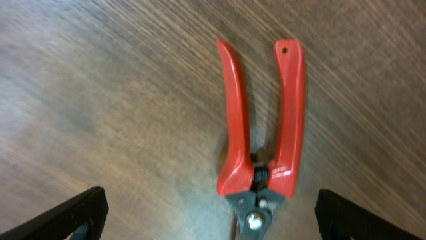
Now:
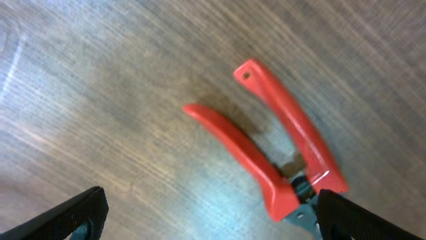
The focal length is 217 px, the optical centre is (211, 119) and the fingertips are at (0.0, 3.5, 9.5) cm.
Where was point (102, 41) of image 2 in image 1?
[56, 48]
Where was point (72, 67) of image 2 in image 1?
[25, 71]
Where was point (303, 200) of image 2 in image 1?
[255, 187]
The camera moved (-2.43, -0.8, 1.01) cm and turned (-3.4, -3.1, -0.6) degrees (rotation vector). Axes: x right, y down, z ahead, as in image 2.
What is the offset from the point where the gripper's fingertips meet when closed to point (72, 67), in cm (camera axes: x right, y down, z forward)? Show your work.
In image 1: (25, 71)
Lens distortion: small
With the camera's turn undone = (25, 71) rotated by (3.4, 3.1, 0.6) degrees = (43, 58)
Disparity in x = 43 - 72 = -29 px
Pixels from centre = 43 - 211 = -168 px
Depth = (focal length × move right - pixels from centre × move ahead) / disparity = (217 × (-2.43) - (-168) × 1.01) / (-29) = (-527.31 - (-169.68)) / (-29) = -357.63 / (-29) = 12.3 cm
Right of the camera = (x - centre x) × depth / focal length = (72 - 211) × 12.3 / 217 = -7.9 cm
Down from the camera = (y - centre y) × depth / focal length = (67 - 119) × 12.3 / 217 = -2.9 cm
Offset = (right, down, depth) - fingertips = (-7.9, -2.9, 12.3) - (0.0, 3.5, 9.5) = (-7.9, -6.4, 2.8) cm
Would closing now pinch that exact spot? no
